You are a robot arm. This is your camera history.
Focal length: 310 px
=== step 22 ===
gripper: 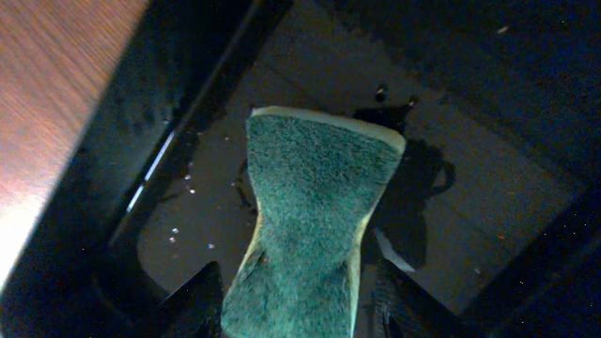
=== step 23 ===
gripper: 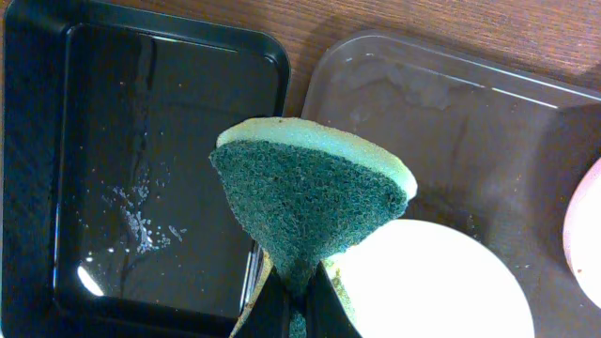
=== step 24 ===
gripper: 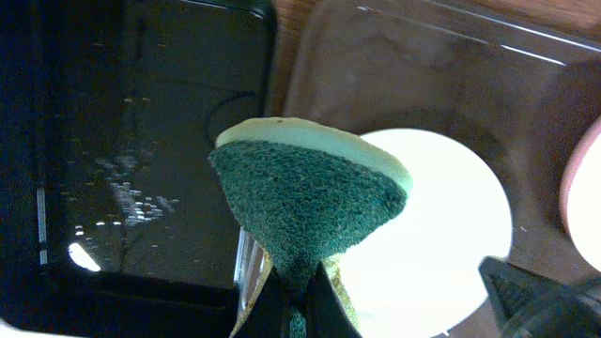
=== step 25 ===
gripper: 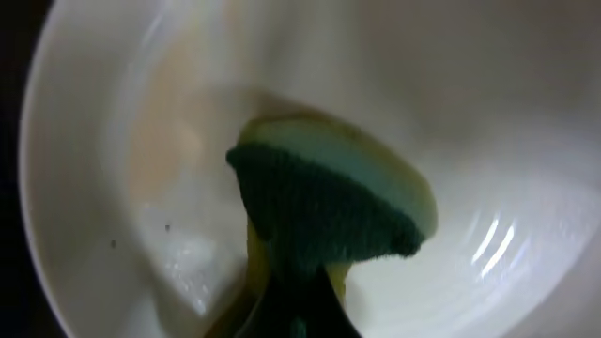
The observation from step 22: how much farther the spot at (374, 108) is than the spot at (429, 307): 3 in.
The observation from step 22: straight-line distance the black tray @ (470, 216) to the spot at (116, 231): 7 in.
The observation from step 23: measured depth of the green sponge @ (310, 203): 3 in.
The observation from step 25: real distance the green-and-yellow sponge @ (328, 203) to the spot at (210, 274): 2 in.
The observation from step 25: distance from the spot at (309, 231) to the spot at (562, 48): 4 in.
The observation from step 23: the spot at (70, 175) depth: 10 in.
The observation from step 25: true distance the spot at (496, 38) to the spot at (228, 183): 4 in.
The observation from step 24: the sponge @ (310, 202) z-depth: 3 in.
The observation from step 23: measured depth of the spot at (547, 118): 10 in.
